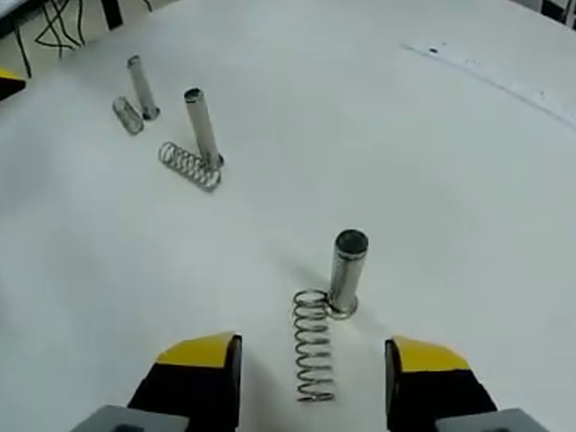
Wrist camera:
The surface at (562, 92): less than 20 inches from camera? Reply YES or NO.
YES
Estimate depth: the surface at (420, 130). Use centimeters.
23.7 centimeters
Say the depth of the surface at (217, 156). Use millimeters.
215 millimeters
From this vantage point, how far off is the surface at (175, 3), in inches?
20.3 inches
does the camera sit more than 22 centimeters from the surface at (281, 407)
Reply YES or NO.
NO
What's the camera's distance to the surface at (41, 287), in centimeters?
16.6 centimeters
